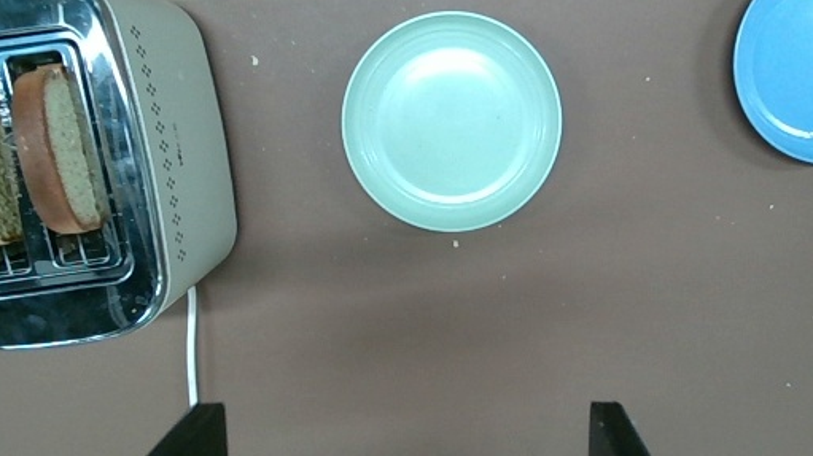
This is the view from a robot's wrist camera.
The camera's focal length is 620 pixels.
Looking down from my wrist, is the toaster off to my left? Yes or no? yes
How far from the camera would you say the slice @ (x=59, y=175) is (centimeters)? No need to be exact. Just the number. 36
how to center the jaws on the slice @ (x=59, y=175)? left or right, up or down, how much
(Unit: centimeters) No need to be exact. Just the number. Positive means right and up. -22, 5
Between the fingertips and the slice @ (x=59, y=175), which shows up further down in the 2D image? the fingertips
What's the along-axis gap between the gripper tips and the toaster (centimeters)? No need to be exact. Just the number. 24
